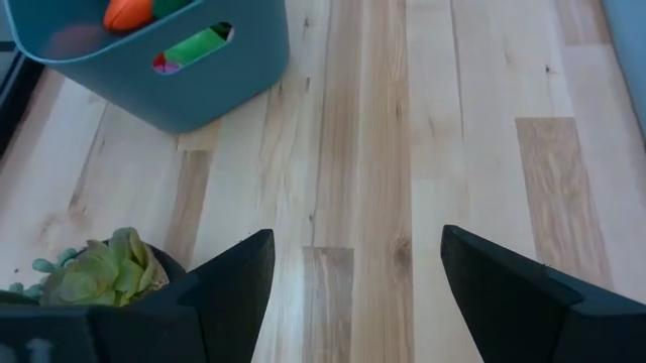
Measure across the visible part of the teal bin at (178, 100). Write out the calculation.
Real size: about 17.4 cm
Edge pixels: (47, 66), (286, 66)
Size in the image = 286 - 47 = 239 px
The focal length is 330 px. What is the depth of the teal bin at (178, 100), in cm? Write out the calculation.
Distance = focal length * real size / size in the image = 330 * 17.4 / 239 = 24.0 cm
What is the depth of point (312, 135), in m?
0.29
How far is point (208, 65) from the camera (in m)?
0.25
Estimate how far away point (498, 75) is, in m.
0.29
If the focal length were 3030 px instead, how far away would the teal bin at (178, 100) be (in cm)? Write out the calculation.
Distance = focal length * real size / size in the image = 3030 * 17.4 / 239 = 220.6 cm
